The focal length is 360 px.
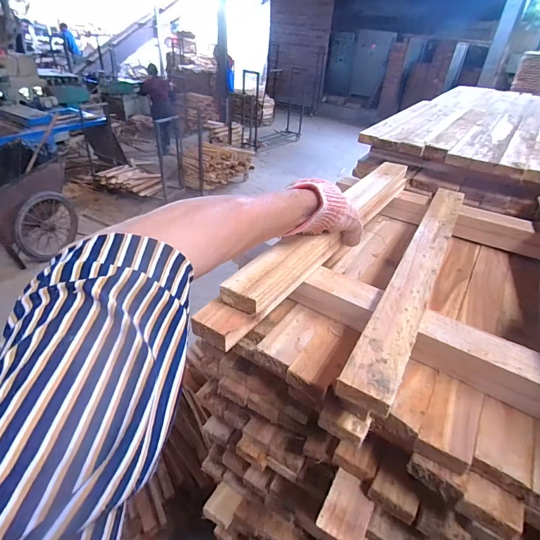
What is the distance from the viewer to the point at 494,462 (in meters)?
0.286

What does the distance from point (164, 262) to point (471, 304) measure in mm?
406

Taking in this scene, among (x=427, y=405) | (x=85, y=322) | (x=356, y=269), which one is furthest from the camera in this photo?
(x=356, y=269)

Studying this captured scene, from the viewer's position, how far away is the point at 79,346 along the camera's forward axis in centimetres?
16.3

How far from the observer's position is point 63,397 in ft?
0.474

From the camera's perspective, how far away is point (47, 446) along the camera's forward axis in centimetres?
12.9

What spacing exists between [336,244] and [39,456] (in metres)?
0.385

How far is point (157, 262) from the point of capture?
8.57 inches

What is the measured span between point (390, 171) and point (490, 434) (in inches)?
17.88

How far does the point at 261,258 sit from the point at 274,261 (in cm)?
1.5

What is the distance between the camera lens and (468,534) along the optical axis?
12.73 inches

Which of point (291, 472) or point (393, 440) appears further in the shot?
point (291, 472)

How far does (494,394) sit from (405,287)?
0.126 meters

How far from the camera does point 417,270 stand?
407mm

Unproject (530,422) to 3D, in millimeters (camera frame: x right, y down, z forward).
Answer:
(229, 134, 315)

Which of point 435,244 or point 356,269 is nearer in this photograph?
point 435,244

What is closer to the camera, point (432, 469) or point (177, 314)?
point (177, 314)

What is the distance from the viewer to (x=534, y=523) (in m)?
0.278

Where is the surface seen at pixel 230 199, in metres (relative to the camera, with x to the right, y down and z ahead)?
(-0.033, -0.057, 0.292)

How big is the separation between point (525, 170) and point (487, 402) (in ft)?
1.538

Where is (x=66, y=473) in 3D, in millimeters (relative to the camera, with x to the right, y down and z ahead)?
(-73, 73, 129)

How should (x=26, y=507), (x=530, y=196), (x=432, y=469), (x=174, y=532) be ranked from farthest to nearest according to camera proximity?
1. (x=174, y=532)
2. (x=530, y=196)
3. (x=432, y=469)
4. (x=26, y=507)

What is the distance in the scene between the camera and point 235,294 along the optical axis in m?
0.321
